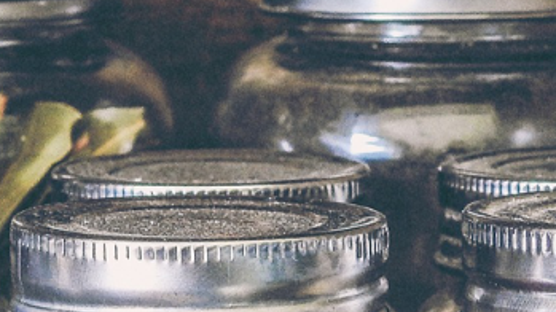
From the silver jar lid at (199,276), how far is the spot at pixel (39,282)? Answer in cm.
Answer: approximately 2.4 cm
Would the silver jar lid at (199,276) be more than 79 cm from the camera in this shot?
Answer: no
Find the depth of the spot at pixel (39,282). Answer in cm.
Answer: approximately 33.0 cm
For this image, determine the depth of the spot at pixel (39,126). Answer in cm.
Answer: approximately 39.9 cm
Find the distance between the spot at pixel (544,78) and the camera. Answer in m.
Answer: approximately 0.401 m
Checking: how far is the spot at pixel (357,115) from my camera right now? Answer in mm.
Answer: approximately 397 mm
